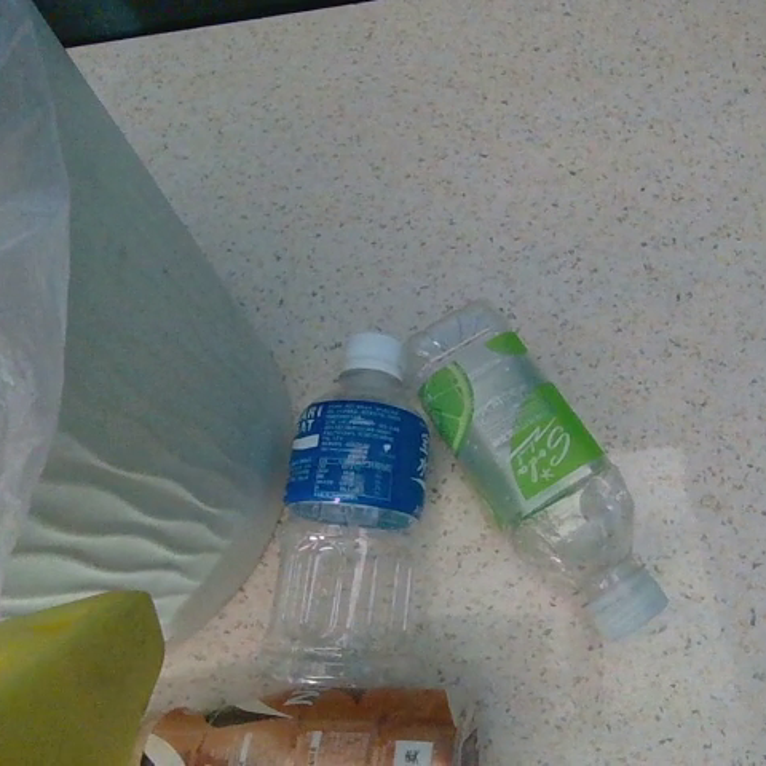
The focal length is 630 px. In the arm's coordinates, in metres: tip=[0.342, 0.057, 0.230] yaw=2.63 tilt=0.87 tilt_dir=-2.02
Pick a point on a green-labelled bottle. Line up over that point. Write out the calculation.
Green-labelled bottle: at (527, 449)
Spot straight below the gripper: (501, 648)
Error right in the picture ≈ 0.015 m
Error up in the picture ≈ 0.078 m
Picture right, in the arm's axes = (cos(yaw), sin(yaw)) = (cos(2.63), sin(2.63)) = (-0.872, 0.490)
Picture up, in the arm's axes = (-sin(yaw), cos(yaw)) = (-0.490, -0.872)
Move = error right × picture right + error up × picture up = 0.015 × (-0.872, 0.490) + 0.078 × (-0.490, -0.872) = (-0.051, -0.061) m
New position = tip + move = (0.342, 0.057) + (-0.051, -0.061) = (0.291, -0.004) m
Length of the move = √((-0.051)² + (-0.061)²) = 0.080 m
Lined up to begin with (within 0.02 m)? 0.080 ≥ 0.02, so no
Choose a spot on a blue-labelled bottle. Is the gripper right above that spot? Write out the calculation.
Blue-labelled bottle: at (351, 481)
Spot straight below the gripper: (501, 648)
Error right in the picture ≈ -0.060 m
Error up in the picture ≈ 0.065 m
Picture right, in the arm's axes = (cos(yaw), sin(yaw)) = (cos(2.63), sin(2.63)) = (-0.872, 0.490)
Picture up, in the arm's axes = (-sin(yaw), cos(yaw)) = (-0.490, -0.872)
Move = error right × picture right + error up × picture up = -0.060 × (-0.872, 0.490) + 0.065 × (-0.490, -0.872) = (0.020, -0.086) m
New position = tip + move = (0.342, 0.057) + (0.020, -0.086) = (0.362, -0.029) m
Length of the move = √(0.020² + (-0.086)²) = 0.088 m
Lined up (within 0.02 m)? 0.088 ≥ 0.02, so no
